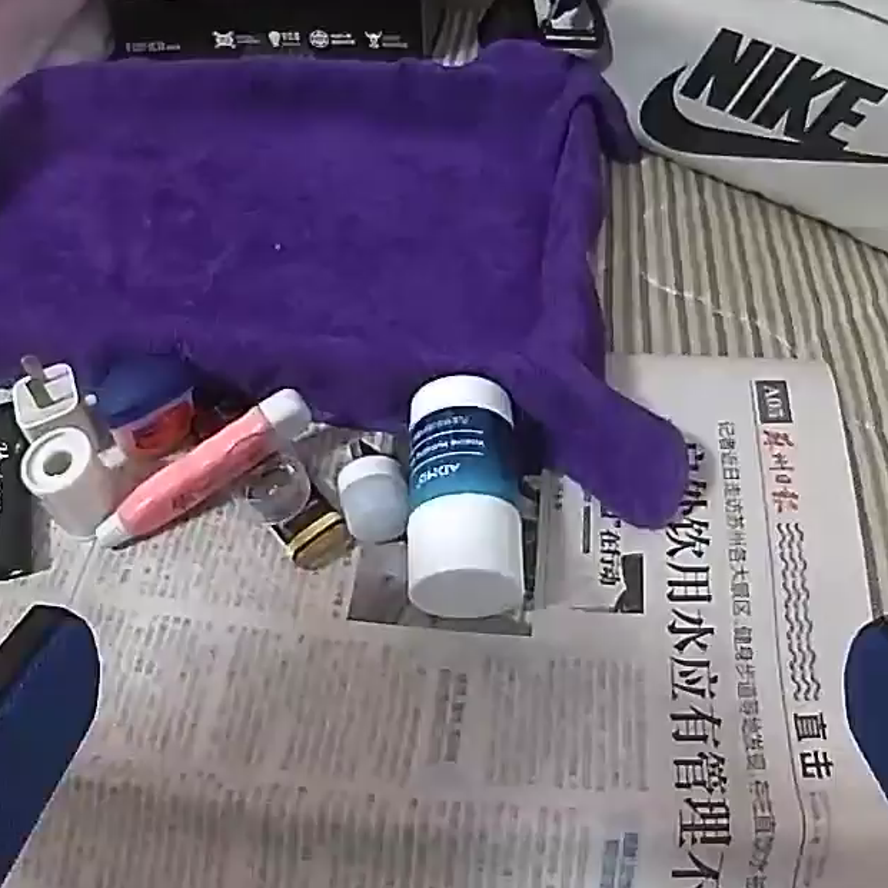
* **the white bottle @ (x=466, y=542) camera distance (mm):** 260
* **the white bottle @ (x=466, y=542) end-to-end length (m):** 0.081
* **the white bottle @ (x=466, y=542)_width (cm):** 3.3
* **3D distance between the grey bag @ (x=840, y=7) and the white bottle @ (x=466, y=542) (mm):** 283
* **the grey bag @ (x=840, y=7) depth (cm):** 34.6
